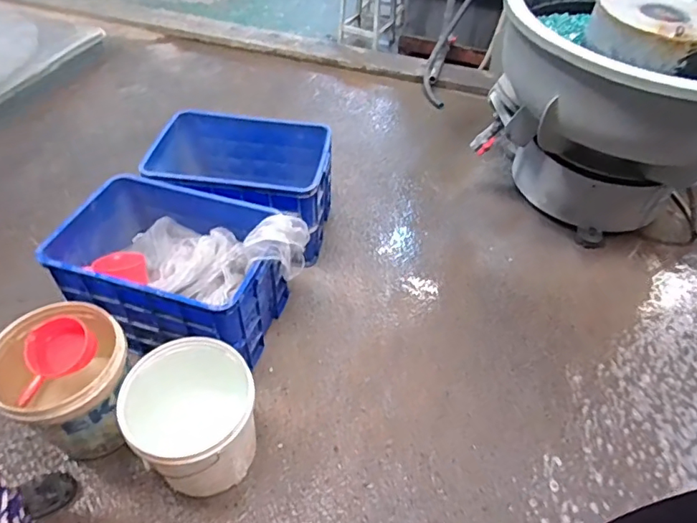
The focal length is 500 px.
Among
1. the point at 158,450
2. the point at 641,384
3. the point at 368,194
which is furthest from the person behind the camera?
the point at 368,194

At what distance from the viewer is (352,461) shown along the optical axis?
4.753 ft

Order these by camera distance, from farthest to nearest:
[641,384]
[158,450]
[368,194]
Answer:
[368,194] → [641,384] → [158,450]

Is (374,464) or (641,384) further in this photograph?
(641,384)

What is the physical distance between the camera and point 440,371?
1.670m

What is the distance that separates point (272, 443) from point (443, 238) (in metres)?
1.049

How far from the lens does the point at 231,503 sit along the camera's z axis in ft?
4.460

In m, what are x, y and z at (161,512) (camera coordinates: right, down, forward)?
(-0.491, 0.661, 1.350)

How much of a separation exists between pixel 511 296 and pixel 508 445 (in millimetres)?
571

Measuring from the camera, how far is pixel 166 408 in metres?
1.203

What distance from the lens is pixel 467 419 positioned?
1.551m

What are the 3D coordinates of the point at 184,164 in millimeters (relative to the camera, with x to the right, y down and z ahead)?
(-651, -386, 2012)

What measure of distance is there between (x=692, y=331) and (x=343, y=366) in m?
1.278

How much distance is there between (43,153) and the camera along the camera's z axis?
97.57 inches

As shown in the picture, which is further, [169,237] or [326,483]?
[169,237]

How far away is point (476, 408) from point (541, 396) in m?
0.221

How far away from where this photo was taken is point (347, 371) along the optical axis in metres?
1.641

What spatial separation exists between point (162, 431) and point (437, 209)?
4.687ft

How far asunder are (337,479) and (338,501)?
0.058m

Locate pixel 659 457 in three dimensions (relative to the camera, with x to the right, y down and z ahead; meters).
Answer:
(0.929, 0.584, 1.486)

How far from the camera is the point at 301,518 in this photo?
4.408 ft

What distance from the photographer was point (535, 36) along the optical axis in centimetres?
161.1

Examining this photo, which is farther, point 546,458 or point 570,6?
point 570,6
